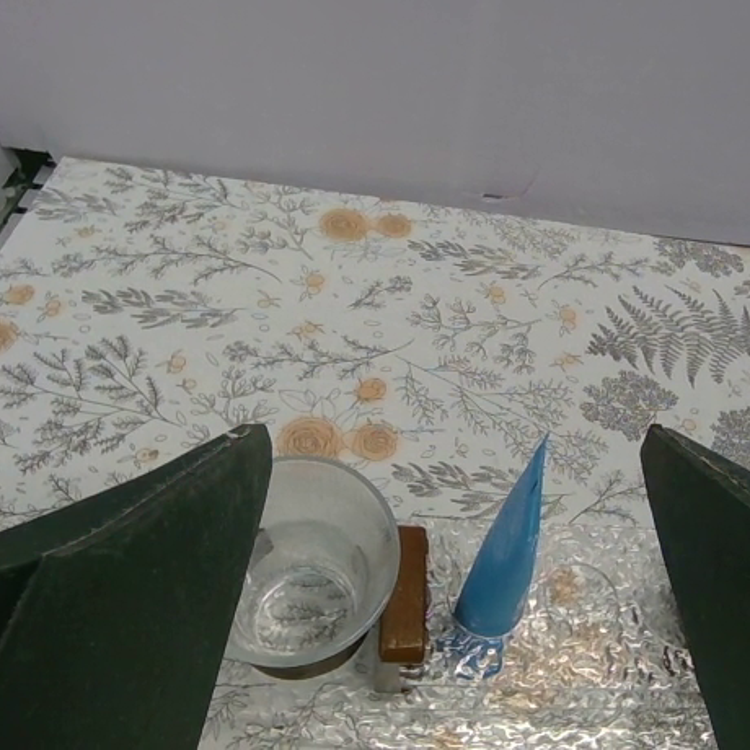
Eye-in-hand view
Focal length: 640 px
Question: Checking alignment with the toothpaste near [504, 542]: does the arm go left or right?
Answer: right

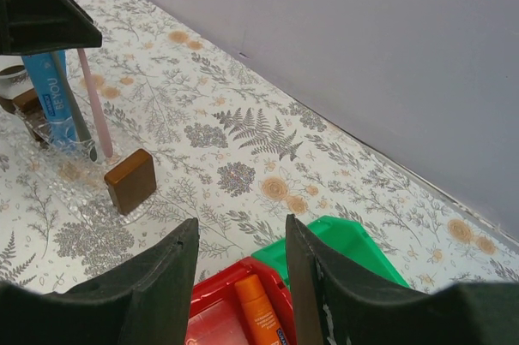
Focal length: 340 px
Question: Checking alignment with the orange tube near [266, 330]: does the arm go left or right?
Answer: right

